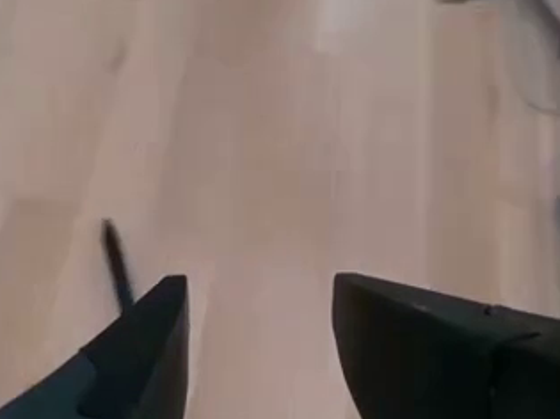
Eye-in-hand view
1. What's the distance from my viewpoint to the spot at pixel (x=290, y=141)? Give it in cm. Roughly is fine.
42
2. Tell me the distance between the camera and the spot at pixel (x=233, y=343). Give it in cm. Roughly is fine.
35
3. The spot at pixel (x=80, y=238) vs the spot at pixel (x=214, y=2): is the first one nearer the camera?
yes
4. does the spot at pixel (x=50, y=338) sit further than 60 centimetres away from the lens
no
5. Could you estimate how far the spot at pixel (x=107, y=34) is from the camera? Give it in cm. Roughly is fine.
43
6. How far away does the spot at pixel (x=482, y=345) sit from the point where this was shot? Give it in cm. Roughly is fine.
7
